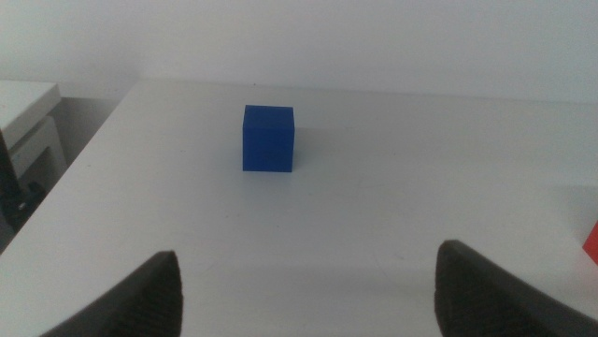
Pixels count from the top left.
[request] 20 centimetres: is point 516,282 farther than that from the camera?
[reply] No.
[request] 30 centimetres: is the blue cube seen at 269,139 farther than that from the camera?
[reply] Yes.
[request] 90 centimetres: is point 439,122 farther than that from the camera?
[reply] No.
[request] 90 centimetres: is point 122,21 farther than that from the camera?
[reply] No.
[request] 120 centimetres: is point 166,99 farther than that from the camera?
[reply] No.
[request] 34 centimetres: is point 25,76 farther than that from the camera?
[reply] Yes.
